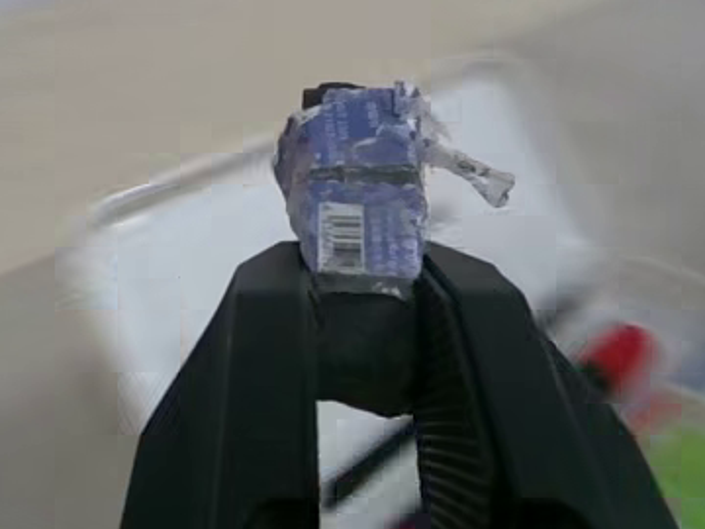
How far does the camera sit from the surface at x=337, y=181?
about 9.4 centimeters
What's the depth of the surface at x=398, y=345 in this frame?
about 8.5 centimeters
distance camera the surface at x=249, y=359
about 7.0 centimeters
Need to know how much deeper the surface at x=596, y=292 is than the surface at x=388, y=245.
about 19.8 centimeters
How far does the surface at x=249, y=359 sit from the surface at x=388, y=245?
about 2.6 centimeters
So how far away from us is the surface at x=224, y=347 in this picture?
about 7.1 centimeters
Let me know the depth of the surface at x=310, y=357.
about 7.1 centimeters
